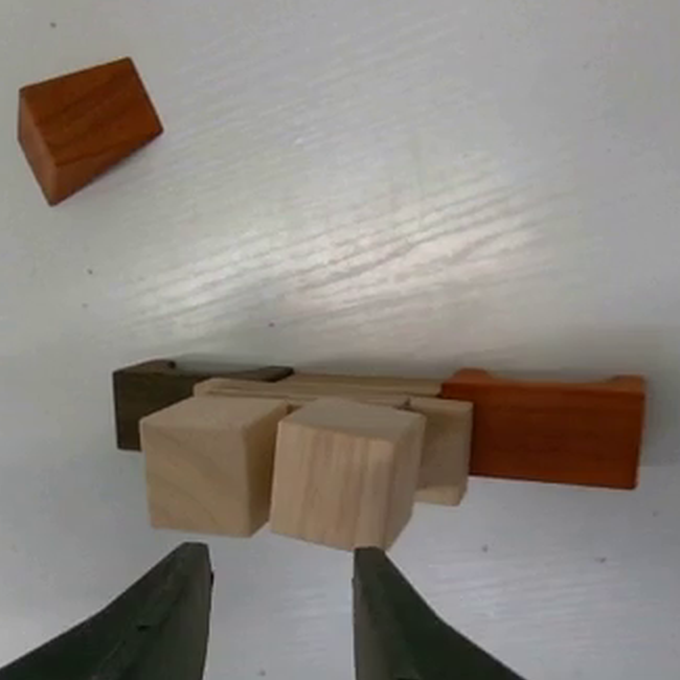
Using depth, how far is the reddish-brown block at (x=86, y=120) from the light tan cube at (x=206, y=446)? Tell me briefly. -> Approximately 6.0 inches.
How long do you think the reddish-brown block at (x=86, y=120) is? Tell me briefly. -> 1.9 inches, roughly.
